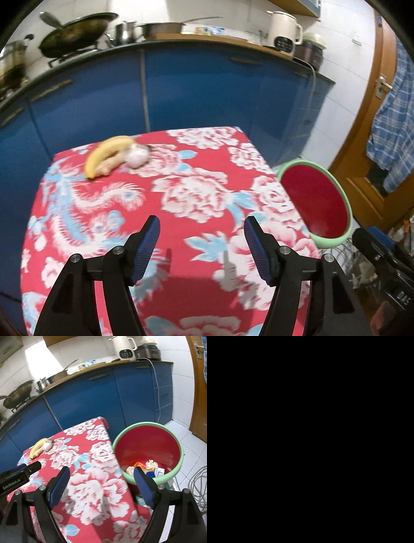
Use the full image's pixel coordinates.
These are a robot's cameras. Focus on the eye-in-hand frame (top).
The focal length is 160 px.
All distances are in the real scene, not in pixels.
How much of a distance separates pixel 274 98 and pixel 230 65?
0.317 m

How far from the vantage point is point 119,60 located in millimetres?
302

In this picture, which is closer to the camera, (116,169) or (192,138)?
(116,169)

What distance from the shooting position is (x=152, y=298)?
0.493 feet

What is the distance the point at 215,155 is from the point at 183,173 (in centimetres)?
9.1

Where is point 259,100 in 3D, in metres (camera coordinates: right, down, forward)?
(0.254, -0.345, 0.624)

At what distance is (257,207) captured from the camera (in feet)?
0.854

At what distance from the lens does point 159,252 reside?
0.197m

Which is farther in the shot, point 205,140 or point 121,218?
point 205,140

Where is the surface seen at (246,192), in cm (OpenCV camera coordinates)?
(7.8, 2.8, 28.2)

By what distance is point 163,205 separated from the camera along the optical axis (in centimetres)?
25.1

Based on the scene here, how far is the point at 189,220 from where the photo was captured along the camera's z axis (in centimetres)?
23.7

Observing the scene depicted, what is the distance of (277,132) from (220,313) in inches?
36.46

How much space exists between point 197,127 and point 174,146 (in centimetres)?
26.2

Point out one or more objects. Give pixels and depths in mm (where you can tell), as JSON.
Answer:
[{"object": "wok", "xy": [75, 33]}, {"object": "red floral tablecloth", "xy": [196, 186], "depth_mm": 284}, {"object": "banana", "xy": [103, 154], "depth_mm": 297}, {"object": "garlic bulb", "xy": [138, 156], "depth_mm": 289}]

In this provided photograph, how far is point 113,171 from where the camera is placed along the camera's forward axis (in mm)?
294

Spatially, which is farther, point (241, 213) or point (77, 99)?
point (77, 99)

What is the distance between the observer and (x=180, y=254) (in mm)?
198
